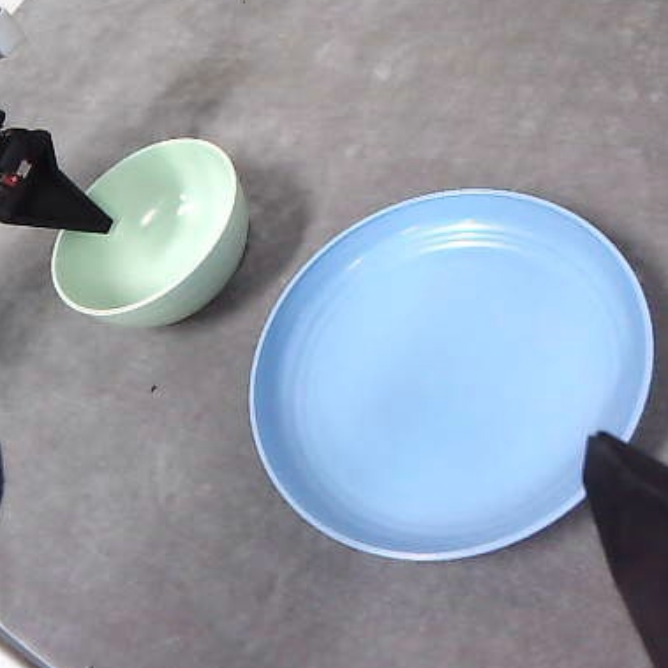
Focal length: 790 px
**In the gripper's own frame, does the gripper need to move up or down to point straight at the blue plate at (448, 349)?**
Down

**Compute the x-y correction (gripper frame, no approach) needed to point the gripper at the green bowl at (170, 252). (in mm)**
Left: 84 millimeters, down: 113 millimeters

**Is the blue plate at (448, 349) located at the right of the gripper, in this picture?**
Yes

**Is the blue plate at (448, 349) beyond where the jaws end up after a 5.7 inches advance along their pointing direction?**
Yes

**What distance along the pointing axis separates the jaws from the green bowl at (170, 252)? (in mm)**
Approximately 404 millimeters

